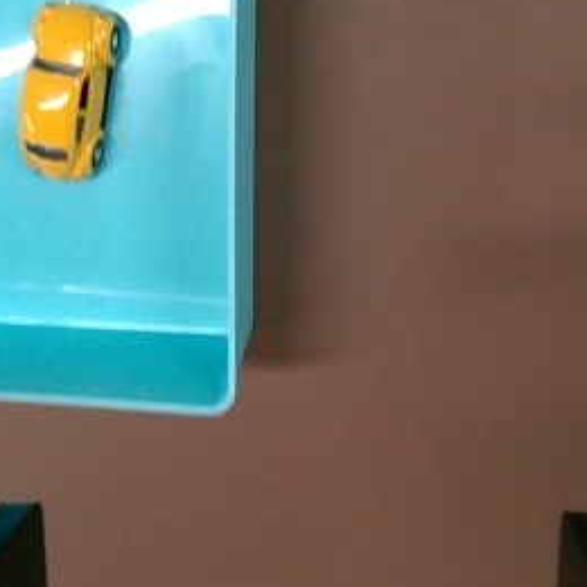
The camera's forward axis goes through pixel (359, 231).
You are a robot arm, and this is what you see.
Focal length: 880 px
- I need the 3D location of the yellow beetle car in the camera's coordinate frame (x right, y down, z forward). What is it in centimetres?
= (-15.9, -10.9, 49.5)
